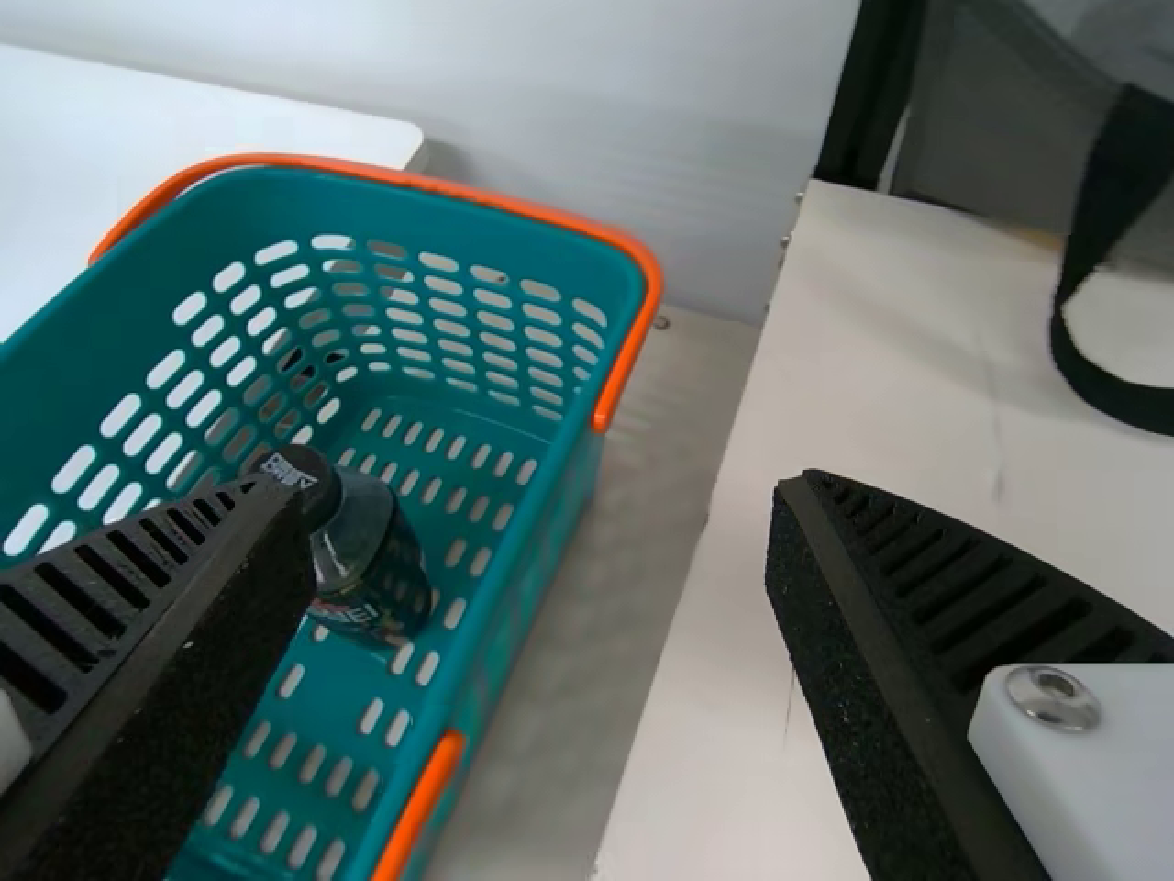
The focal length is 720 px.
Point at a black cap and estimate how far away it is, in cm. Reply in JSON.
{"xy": [299, 467], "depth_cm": 31.7}
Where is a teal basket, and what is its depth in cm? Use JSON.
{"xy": [443, 334], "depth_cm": 47.9}
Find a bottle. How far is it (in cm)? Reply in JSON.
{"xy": [373, 597], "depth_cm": 36.3}
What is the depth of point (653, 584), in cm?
46.3
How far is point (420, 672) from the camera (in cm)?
43.4
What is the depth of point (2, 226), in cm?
62.0
